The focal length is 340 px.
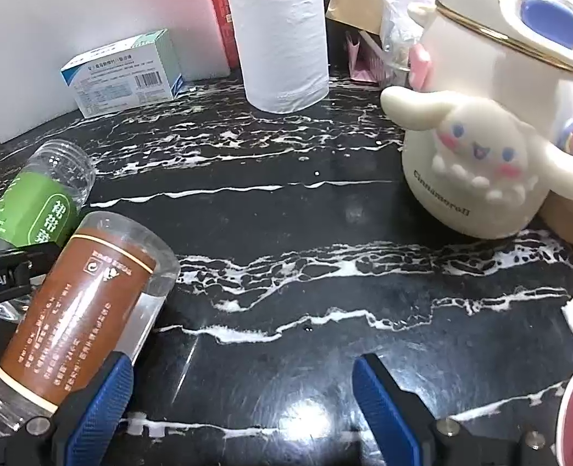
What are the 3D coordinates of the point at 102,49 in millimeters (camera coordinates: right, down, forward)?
(-189, -206, 288)

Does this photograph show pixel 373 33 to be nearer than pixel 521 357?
No

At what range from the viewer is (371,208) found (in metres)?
0.214

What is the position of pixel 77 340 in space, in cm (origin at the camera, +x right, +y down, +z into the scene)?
(-8.4, 4.3, 11.3)

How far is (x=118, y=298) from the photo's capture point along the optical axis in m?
0.131

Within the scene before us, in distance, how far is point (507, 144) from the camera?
11.4 cm

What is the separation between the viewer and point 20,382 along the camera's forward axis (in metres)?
0.093

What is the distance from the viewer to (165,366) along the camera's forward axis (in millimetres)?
158

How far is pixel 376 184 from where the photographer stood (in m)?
0.227

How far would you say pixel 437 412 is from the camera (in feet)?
0.440

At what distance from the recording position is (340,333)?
165mm

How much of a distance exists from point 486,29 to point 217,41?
0.936 ft

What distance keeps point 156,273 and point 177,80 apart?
0.261m

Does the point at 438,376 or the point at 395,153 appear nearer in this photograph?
the point at 438,376

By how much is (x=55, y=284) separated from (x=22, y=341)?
30mm

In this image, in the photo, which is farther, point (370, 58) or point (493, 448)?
point (370, 58)

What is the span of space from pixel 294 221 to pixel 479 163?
11.8cm

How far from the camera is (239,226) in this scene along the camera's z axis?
0.212 metres

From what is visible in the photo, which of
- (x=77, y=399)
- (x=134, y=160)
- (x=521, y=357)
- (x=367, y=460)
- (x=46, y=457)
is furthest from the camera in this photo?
(x=134, y=160)

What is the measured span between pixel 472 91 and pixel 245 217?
15.3cm

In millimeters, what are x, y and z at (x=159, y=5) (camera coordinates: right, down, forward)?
(-119, -237, 272)

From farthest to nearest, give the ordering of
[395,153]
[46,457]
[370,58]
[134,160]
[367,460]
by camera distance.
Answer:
[370,58] → [134,160] → [395,153] → [367,460] → [46,457]

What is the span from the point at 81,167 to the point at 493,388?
0.287 m
